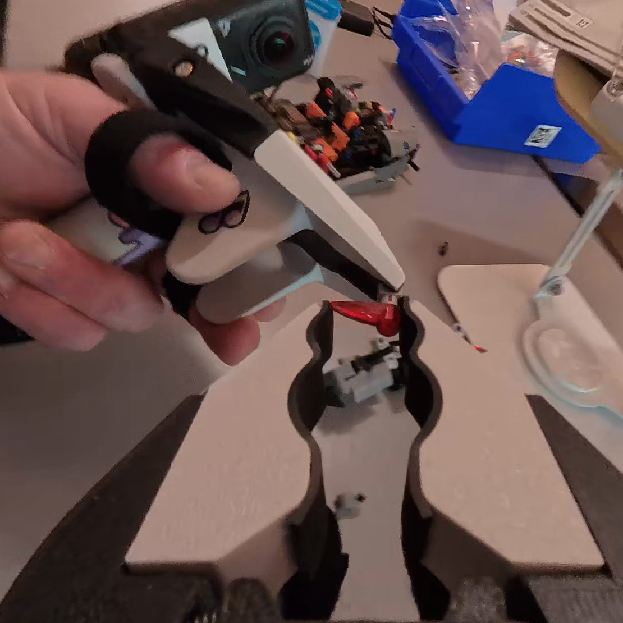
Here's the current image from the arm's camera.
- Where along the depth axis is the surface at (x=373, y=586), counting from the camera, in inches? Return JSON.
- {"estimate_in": 8.4}
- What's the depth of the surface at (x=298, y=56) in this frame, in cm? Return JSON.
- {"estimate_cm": 24.3}
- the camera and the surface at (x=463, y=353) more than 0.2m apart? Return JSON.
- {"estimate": false}
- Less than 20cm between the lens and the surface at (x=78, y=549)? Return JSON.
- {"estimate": true}
